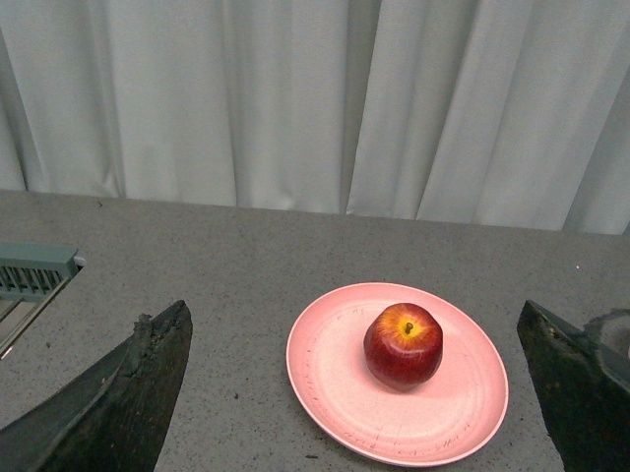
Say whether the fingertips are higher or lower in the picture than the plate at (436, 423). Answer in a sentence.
In the picture, the fingertips appear higher than the plate at (436, 423).
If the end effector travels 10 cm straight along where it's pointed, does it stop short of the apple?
Yes
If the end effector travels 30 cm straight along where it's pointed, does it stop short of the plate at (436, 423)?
No
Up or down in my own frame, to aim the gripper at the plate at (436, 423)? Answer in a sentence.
Shift down.
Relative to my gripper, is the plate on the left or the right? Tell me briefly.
The plate? right.
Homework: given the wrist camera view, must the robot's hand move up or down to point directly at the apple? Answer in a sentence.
Go down to aim at the apple.
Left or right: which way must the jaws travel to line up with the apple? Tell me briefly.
Right, that's it.
